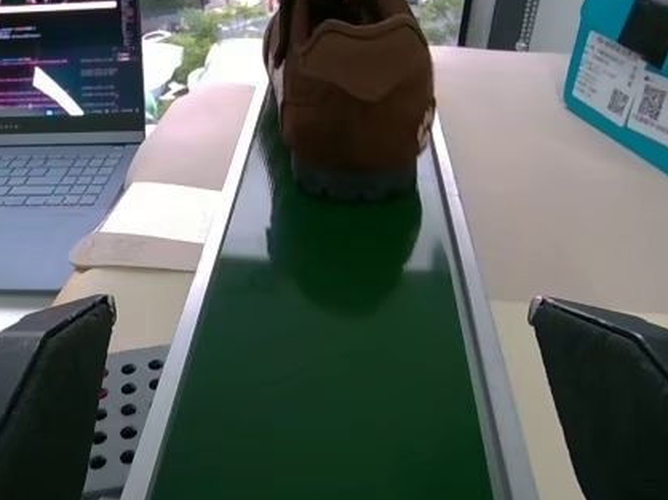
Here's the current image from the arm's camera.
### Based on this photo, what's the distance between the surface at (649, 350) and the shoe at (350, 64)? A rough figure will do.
18 centimetres.

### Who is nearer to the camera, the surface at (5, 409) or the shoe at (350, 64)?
The surface at (5, 409).

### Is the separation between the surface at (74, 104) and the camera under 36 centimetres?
No.

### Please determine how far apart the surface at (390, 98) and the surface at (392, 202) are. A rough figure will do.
4 centimetres.

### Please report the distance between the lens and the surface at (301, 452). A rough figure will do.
15 centimetres.

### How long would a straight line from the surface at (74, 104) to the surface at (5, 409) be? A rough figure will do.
59 centimetres.

